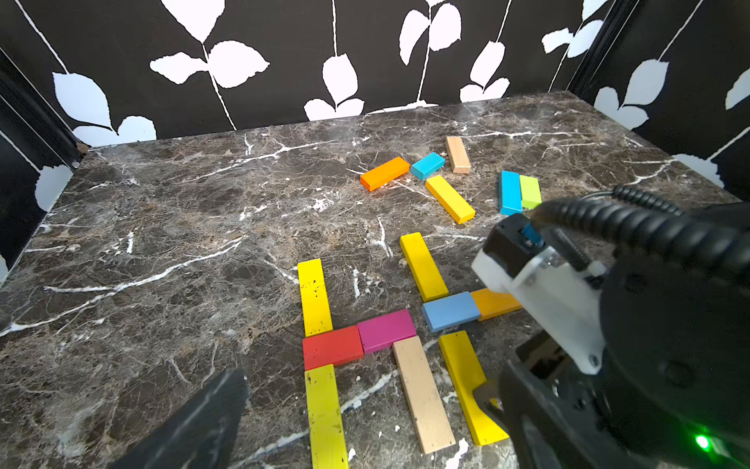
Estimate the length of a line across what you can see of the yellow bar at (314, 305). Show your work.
Real size ≈ 8.6 cm
Endpoints: (307, 261), (319, 333)
Size in pixels = √((319 − 307)² + (333 − 261)²) = 73 px
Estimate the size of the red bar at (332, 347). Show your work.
Real size ≈ 5.9 cm
Endpoints: (303, 354), (361, 342)
Size in pixels = √((361 − 303)² + (354 − 342)²) = 59 px
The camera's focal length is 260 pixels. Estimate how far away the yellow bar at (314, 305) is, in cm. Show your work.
Distance from the camera = focal length × real size ÷ size in pixels = 260 × 8.6 ÷ 73 = 30.6 cm
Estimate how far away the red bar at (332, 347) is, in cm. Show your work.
Distance from the camera = focal length × real size ÷ size in pixels = 260 × 5.9 ÷ 59 = 26.0 cm
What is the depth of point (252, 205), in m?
0.413
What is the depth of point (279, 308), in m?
0.310
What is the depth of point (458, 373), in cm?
26.1
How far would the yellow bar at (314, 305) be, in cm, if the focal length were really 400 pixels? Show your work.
Distance from the camera = focal length × real size ÷ size in pixels = 400 × 8.6 ÷ 73 = 47.1 cm
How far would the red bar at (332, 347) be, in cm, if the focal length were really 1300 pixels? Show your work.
Distance from the camera = focal length × real size ÷ size in pixels = 1300 × 5.9 ÷ 59 = 130.0 cm
